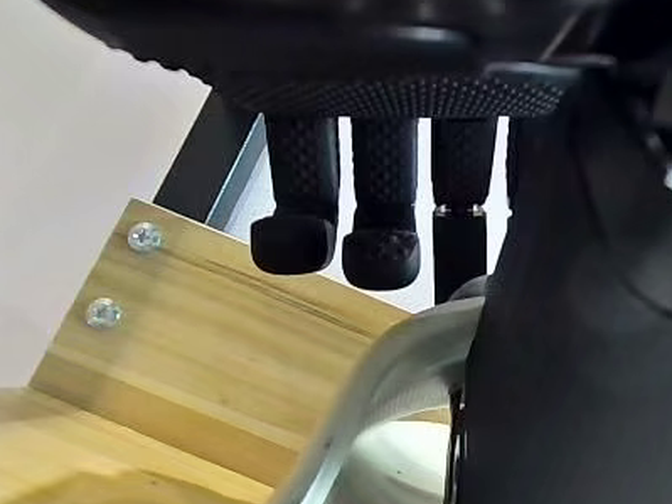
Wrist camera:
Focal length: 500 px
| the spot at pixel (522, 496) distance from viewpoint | 6.9 centimeters |
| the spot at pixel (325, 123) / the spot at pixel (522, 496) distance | 7.8 centimeters |
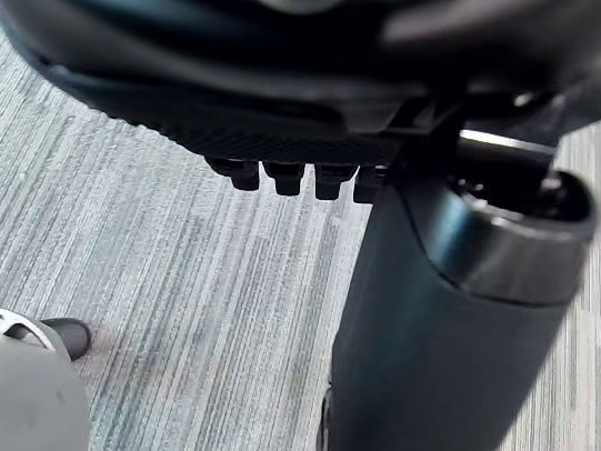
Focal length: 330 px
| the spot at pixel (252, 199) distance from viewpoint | 60.4 centimeters |
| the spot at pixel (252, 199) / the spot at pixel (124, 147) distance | 22.1 centimeters |
